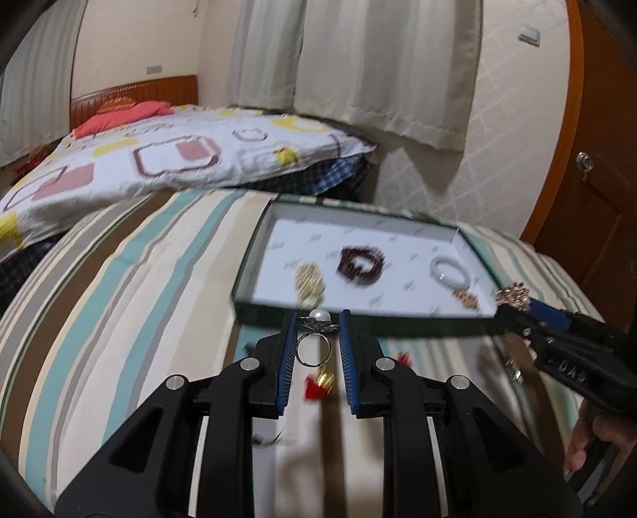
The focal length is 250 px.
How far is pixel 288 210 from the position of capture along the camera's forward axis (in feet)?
1.22

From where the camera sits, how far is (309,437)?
0.14 meters

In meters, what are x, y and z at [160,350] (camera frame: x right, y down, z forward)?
(-0.143, 0.084, 0.175)

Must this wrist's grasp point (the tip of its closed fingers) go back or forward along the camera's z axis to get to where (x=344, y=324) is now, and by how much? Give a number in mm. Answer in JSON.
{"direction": "back", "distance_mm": 22}

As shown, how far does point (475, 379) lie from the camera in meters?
0.19

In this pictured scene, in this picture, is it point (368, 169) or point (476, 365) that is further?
point (368, 169)

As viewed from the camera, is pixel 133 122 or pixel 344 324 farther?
pixel 133 122

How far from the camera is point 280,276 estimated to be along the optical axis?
0.910 feet

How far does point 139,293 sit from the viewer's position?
0.714 feet

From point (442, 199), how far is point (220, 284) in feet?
2.98

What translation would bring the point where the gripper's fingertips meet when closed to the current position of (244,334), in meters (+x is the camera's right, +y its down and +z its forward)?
(-0.068, 0.037, 0.079)

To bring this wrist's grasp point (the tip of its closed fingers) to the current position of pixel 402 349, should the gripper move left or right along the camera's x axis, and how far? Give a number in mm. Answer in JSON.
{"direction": "right", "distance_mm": 82}

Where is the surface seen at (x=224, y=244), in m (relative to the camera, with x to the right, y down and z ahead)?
(-0.126, -0.017, 0.312)

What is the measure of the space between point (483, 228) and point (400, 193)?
51.2cm

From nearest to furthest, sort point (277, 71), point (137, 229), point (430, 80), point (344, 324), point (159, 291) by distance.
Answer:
point (344, 324) < point (159, 291) < point (137, 229) < point (430, 80) < point (277, 71)

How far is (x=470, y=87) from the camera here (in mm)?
586

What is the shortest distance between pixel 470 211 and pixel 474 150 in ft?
0.79

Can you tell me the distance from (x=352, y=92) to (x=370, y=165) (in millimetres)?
343

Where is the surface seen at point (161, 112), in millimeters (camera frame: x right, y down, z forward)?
(-1263, -1158, 1408)

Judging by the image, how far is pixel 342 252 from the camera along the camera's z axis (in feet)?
1.02

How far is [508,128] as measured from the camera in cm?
57.5

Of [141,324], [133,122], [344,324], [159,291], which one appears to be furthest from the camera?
[133,122]

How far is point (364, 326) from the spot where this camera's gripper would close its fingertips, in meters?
0.10

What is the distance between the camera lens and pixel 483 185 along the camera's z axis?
736mm

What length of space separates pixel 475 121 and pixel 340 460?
0.99 meters

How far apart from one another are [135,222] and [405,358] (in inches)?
17.32

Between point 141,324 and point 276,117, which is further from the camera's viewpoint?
point 276,117
